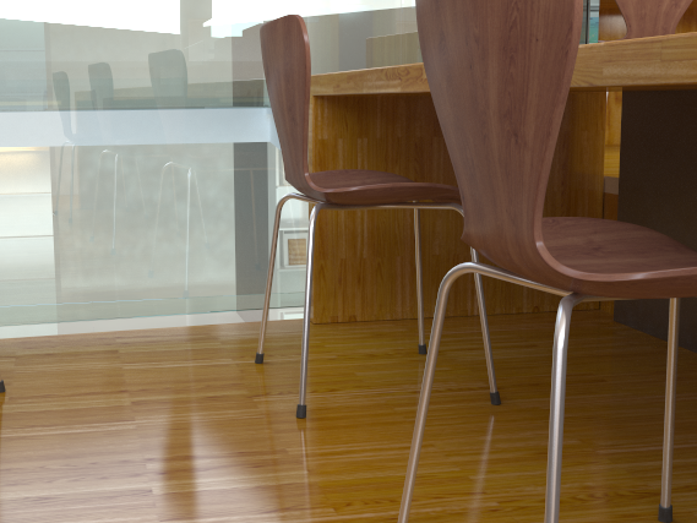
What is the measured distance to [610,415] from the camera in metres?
1.92

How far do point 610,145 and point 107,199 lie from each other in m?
2.65

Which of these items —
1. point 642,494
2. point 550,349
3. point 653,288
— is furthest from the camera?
point 550,349

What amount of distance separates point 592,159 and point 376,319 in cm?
68

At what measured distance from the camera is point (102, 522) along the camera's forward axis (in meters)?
1.41

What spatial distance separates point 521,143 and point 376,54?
5.71ft

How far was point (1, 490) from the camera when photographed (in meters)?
1.52

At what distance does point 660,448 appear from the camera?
174 centimetres

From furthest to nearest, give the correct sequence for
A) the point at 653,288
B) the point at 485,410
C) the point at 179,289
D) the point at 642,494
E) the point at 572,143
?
the point at 572,143
the point at 179,289
the point at 485,410
the point at 642,494
the point at 653,288

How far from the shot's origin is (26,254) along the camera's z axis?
8.13 ft

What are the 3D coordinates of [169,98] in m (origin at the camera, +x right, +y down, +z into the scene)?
(-0.42, -0.38, 2.54)

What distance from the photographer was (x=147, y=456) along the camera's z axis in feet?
5.50

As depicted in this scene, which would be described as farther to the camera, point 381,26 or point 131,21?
point 381,26

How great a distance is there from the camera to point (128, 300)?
258 cm

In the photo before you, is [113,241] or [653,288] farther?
[113,241]

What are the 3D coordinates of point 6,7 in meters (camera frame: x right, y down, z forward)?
(-0.77, -0.57, 2.39)

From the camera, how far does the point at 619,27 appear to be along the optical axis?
15.1 feet

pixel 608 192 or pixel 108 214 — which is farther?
pixel 608 192

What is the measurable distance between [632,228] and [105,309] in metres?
1.54

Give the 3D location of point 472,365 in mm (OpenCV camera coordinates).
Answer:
(254, 216, 2275)

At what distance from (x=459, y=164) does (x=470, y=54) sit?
148 millimetres

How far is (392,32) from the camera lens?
271 centimetres

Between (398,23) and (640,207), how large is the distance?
73 centimetres
